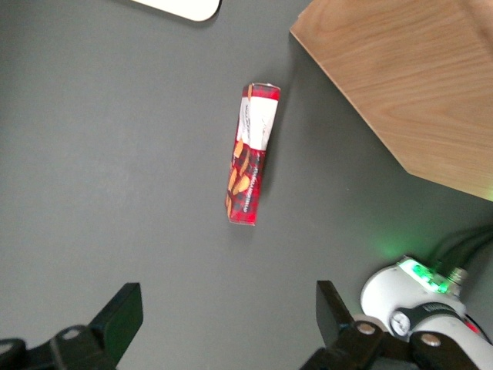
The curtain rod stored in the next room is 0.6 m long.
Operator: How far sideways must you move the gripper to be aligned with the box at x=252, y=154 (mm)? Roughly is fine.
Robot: 19 millimeters to the right.
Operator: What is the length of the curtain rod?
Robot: 0.6 m
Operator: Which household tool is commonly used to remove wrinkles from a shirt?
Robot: A clothes iron
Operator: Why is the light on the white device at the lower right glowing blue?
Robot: The light on that device is glowing green, not blue.
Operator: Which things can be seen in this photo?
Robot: Red and white package, wooden object, gripper fingers, white device with green light, white object at top edge
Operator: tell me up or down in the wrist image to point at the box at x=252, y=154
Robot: Up.
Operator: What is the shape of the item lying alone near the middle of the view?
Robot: It is long, narrow and roughly rectangular.
